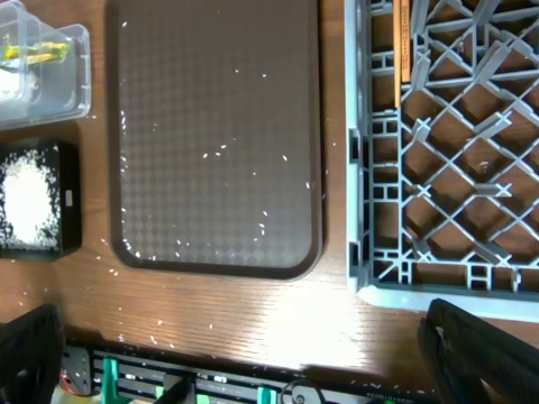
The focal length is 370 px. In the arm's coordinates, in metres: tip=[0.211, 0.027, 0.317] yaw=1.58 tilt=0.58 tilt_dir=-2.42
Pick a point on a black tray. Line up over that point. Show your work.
Black tray: at (212, 60)
Going straight down, the gripper lands at: (345, 241)
Offset right in the picture ≈ -0.173 m
Offset up in the picture ≈ 0.213 m
Picture right, in the arm's axes = (cos(yaw), sin(yaw)) = (cos(1.58), sin(1.58)) = (-0.009, 1.000)
Picture up, in the arm's axes = (-sin(yaw), cos(yaw)) = (-1.000, -0.009)
Move = offset right * picture right + offset up * picture up = -0.173 * (-0.009, 1.000) + 0.213 * (-1.000, -0.009) = (-0.211, -0.175) m
New position = tip + move = (0.211, 0.027) + (-0.211, -0.175) = (0.000, -0.148) m
Distance to move = sqrt((-0.211)^2 + (-0.175)^2) = 0.274 m
Already lined up (within 0.02 m)? 0.274 >= 0.02, so no
